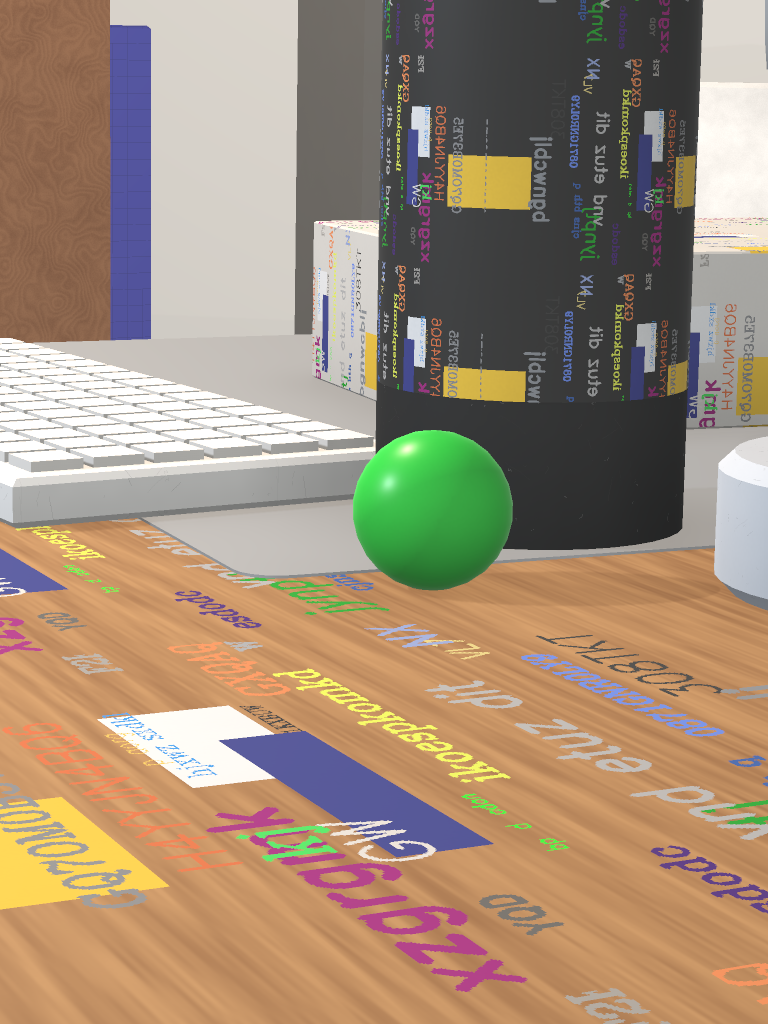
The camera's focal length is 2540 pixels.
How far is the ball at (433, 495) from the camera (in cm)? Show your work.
True size ≈ 3.9 cm
Opposite edges: (433, 430), (433, 589)
Size in the image = 589 - 430 = 159 px
Distance from the camera = focal length · true size / size in the image = 2540 · 3.9 / 159 = 62.3 cm
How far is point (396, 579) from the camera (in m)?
0.629
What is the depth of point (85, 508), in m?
0.709
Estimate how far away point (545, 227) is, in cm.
66.8
